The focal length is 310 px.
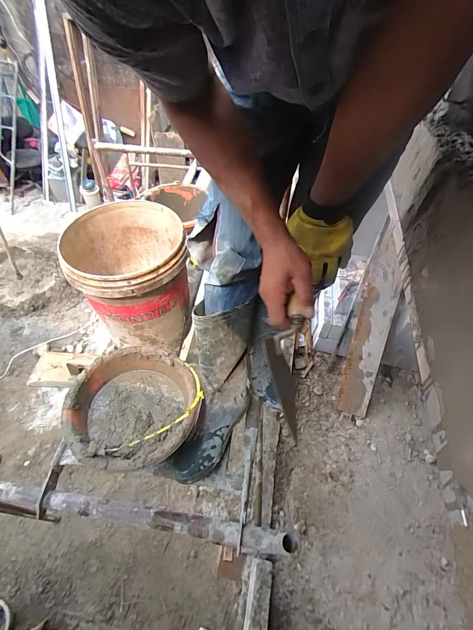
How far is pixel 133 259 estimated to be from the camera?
996mm

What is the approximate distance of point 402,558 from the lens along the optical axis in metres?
2.041

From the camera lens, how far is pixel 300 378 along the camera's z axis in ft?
9.053

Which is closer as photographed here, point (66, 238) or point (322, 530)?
point (66, 238)

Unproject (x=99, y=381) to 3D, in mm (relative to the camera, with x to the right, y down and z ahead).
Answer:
(-334, 162, 757)

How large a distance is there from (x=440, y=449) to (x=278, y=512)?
2.132 meters

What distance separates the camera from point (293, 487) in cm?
224.4

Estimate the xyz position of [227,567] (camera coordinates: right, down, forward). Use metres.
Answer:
(-0.059, 1.610, 1.982)

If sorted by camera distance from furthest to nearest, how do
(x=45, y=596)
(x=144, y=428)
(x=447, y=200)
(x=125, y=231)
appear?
(x=45, y=596) > (x=125, y=231) > (x=144, y=428) > (x=447, y=200)

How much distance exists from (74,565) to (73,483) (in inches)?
18.42

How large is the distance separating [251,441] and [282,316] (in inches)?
19.44

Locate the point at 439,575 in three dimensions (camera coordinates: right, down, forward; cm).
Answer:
(128.9, 165.7, 197.7)

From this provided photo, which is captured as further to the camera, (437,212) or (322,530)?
(322,530)

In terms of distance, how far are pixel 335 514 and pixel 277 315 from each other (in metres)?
2.307

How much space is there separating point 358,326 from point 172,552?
2.095 meters

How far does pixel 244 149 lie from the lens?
1.414 feet

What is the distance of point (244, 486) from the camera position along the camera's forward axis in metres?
0.753

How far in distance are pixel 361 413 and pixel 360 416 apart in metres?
0.024

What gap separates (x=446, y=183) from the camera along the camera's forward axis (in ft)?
1.681

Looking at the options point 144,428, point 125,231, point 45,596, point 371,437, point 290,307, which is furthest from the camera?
point 371,437

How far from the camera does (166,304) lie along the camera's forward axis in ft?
2.642

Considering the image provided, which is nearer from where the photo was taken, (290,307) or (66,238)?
(290,307)

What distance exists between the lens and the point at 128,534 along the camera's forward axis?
2069 mm
